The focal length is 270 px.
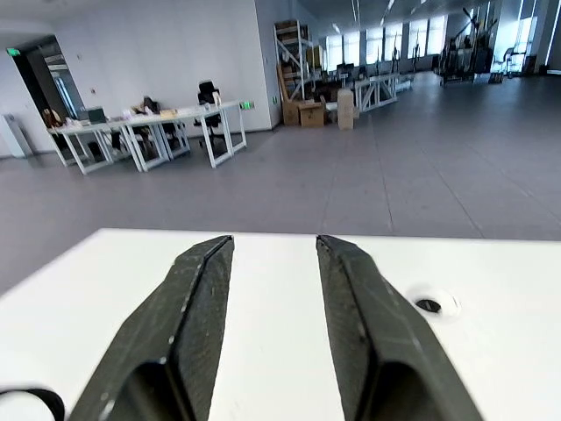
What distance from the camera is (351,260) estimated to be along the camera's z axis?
7.1 cm

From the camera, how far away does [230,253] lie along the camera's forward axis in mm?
92

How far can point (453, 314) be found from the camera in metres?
0.302

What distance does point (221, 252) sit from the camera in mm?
81

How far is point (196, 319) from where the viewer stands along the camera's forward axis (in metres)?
0.061

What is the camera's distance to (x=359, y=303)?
0.059 m

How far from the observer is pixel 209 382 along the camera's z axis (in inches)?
2.57

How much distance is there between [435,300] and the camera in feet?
1.059
